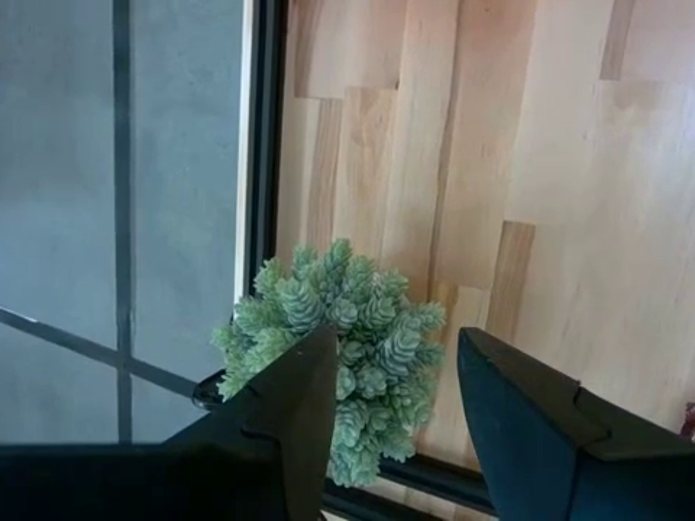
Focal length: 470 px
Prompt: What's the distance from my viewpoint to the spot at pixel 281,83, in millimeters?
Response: 376 mm

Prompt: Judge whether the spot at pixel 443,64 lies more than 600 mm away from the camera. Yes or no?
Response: no

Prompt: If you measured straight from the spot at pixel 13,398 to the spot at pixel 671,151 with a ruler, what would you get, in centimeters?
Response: 259.1 cm

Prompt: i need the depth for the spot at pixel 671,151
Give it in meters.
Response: 0.282 m

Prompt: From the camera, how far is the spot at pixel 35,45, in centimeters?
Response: 163.7 cm

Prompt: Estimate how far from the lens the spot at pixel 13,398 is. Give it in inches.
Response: 83.1 in

